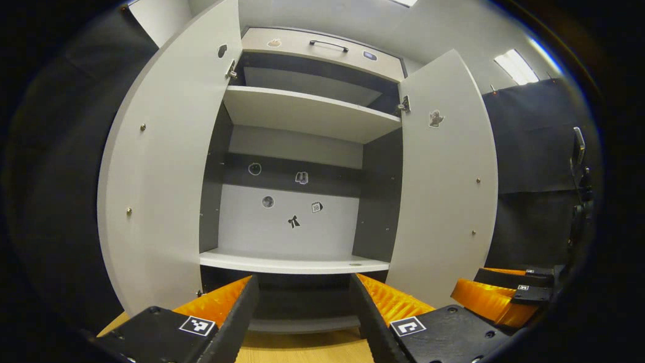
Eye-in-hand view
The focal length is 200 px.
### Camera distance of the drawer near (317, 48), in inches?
around 16.0 inches

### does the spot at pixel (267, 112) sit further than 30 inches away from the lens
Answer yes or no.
no

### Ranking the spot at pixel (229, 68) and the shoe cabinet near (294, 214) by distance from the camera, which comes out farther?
the shoe cabinet near (294, 214)

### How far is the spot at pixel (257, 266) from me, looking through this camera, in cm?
around 34.0 centimeters

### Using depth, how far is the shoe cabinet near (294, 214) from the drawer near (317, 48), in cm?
around 58.1 centimeters

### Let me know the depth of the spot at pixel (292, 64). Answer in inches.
around 17.2 inches

